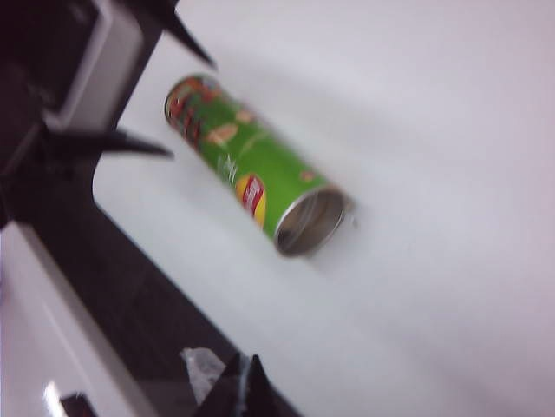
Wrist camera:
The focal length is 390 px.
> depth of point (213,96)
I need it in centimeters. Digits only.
36.4
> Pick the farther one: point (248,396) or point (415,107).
point (415,107)
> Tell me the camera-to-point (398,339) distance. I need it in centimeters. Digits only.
28.6
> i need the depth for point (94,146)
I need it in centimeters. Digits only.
28.8
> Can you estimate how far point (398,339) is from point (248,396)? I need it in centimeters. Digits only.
23.1
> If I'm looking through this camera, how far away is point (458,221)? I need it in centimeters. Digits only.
28.2
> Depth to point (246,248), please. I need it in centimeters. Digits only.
39.0
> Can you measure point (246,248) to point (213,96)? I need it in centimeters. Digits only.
14.7
